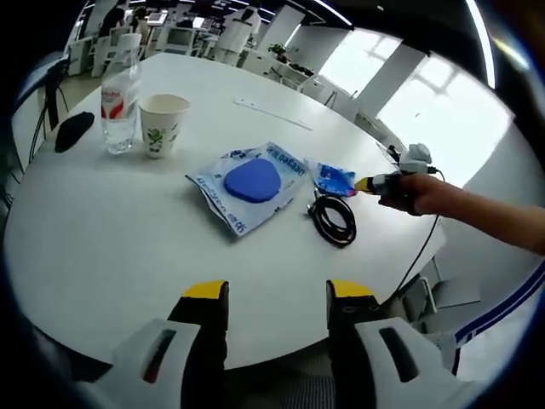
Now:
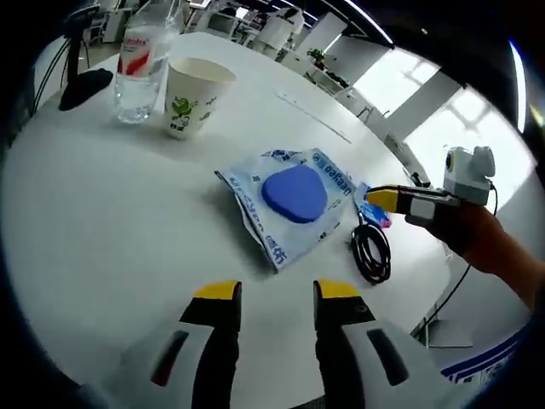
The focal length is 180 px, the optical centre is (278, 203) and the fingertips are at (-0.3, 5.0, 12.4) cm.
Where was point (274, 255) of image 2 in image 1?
[236, 227]
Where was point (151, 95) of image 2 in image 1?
[130, 130]
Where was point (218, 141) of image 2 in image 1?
[187, 152]
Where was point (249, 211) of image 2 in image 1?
[213, 199]
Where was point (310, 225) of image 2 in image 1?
[266, 203]
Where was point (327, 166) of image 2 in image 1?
[280, 155]
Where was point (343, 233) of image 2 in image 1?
[300, 206]
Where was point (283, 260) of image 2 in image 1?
[243, 229]
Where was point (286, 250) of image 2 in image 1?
[246, 223]
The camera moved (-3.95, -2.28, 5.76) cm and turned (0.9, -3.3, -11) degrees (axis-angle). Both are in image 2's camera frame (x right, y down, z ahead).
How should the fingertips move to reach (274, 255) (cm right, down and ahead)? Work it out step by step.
In image 1: (236, 227)
Lens distortion: small
Corrected for the turn = (236, 227) rotated by (-0.9, 3.3, 11) degrees = (243, 222)
Parallax in y = 222 − 255 = -33 px
Pixels from centre = 222 − 203 = 19 px
Depth = (focal length × move down − pixels from centre × move ahead) / parallax = (180 × (-2.28) − 19 × 5.76) / (-33) = (-410.4 − 109.44) / (-33) = -519.84 / (-33) = 15.8 cm
Right of the camera ≈ -0.3 cm
Down from the camera ≈ 4.7 cm
From the fingertips = (right, down, depth) − fingertips = (-0.3, 4.7, 15.8) − (-0.3, 5.0, 12.4) = (0.0, -0.3, 3.4) cm
If I closed now, would that point be between the fingertips? no
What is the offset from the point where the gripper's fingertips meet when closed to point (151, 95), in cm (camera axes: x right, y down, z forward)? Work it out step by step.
In image 1: (130, 130)
Lens distortion: too large to triangulate
Depth ≈ 12.9 cm
Right of the camera ≈ -13.5 cm
Down from the camera ≈ -11.4 cm
From the fingertips = (right, down, depth) − fingertips = (-13.5, -11.4, 12.9) − (-0.3, 5.0, 12.4) = (-13.2, -16.4, 0.5) cm
If I closed now, would that point be between the fingertips? no
